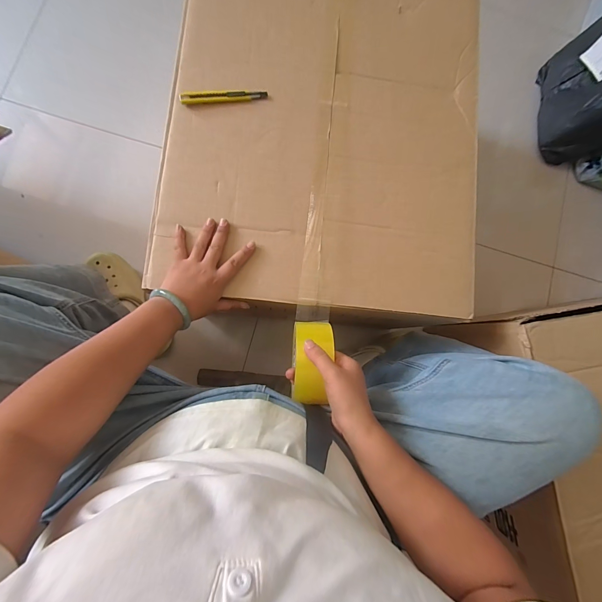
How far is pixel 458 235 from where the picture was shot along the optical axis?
51.9 centimetres

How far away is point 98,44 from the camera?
3.108 feet

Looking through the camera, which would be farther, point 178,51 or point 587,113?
point 587,113

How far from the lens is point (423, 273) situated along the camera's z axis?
0.512m

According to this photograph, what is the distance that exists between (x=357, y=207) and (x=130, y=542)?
19.07 inches

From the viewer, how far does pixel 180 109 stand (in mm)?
496

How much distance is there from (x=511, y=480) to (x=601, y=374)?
0.346 metres

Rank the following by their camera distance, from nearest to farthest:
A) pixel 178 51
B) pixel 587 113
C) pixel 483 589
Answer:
1. pixel 483 589
2. pixel 178 51
3. pixel 587 113

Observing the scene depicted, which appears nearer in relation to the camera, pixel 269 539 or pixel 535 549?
pixel 269 539

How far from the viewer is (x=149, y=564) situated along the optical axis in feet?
0.547

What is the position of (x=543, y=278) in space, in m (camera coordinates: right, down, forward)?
(0.732, -0.068, 0.936)

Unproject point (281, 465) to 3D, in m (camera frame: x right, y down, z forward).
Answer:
(-0.019, 0.155, 0.294)

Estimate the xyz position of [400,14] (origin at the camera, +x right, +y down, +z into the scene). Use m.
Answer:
(0.179, -0.517, 0.560)

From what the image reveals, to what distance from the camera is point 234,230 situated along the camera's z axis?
48.7 cm

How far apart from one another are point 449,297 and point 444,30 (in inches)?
19.39

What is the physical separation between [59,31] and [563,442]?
1.461 metres

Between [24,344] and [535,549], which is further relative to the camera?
[535,549]

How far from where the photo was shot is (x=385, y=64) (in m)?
0.549

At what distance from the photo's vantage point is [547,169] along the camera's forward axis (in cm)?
99.3

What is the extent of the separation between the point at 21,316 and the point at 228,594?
0.373 metres

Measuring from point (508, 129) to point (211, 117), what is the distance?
4.200 feet

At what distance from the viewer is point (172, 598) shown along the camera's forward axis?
0.157 m

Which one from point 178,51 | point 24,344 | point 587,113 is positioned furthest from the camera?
point 587,113
